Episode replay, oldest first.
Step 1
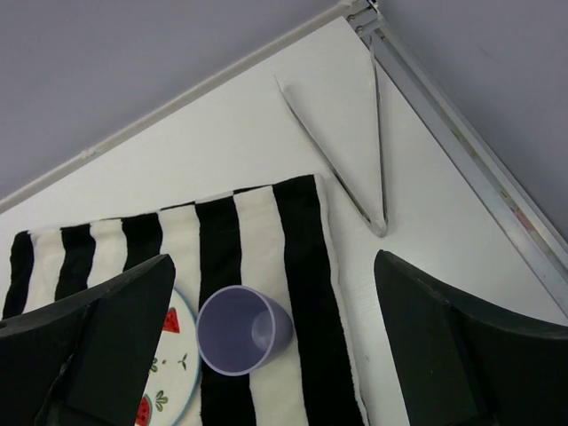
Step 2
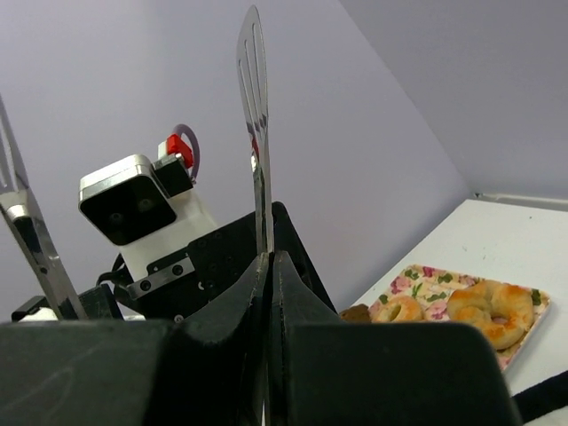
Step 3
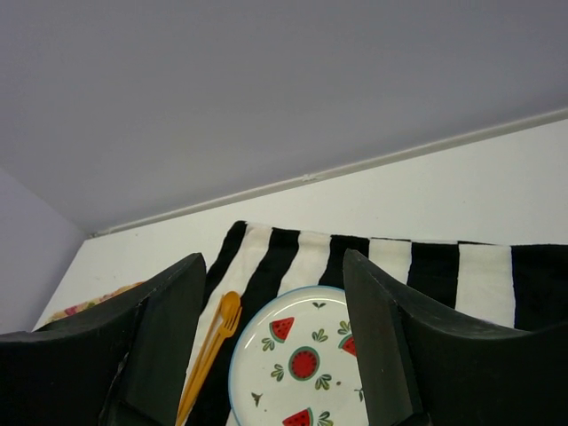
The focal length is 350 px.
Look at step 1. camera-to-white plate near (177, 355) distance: 424 mm
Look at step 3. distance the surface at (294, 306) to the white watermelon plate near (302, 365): 82 mm
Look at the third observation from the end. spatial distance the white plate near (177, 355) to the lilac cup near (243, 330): 99 mm
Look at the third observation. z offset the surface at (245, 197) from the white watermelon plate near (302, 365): 299 mm
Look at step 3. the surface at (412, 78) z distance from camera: 528 mm
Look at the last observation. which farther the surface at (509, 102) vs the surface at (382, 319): The surface at (509, 102)
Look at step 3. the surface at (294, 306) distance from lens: 486 mm
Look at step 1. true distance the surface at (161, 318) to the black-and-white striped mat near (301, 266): 289 mm
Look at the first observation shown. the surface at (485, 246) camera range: 375 mm
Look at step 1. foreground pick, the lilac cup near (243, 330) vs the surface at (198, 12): The lilac cup near (243, 330)
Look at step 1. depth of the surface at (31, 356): 66 mm
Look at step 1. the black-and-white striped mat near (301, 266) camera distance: 412 mm
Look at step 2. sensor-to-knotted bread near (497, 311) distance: 482 mm
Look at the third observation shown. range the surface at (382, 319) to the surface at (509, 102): 592 mm
